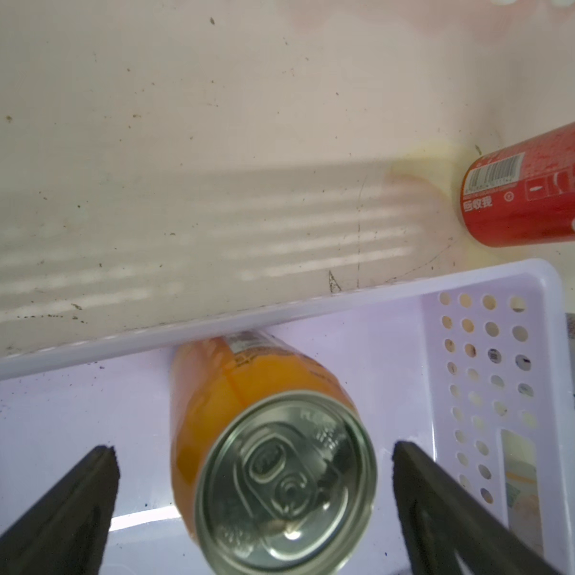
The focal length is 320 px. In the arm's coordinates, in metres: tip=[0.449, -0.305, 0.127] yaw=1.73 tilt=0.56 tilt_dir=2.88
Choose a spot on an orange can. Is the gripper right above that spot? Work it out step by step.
Orange can: pixel (273, 447)
Spot straight below the gripper: (254, 462)
Gap right in the image ~ 0.004 m
Gap up in the image ~ 0.006 m
Image right, in the arm's axes = (cos(yaw), sin(yaw)) = (cos(1.73), sin(1.73)) = (-0.159, 0.987)
Image up, in the arm's axes = (-sin(yaw), cos(yaw)) = (-0.987, -0.159)
Move = gap right * image right + gap up * image up = 0.004 * (-0.159, 0.987) + 0.006 * (-0.987, -0.159) = (-0.007, 0.003) m
Goal = tip + move = (0.449, -0.305) + (-0.007, 0.003) = (0.442, -0.302) m
Distance to move = sqrt((-0.007)**2 + 0.003**2) = 0.008 m
Lined up (within 0.02 m)? 0.008 < 0.02, so yes
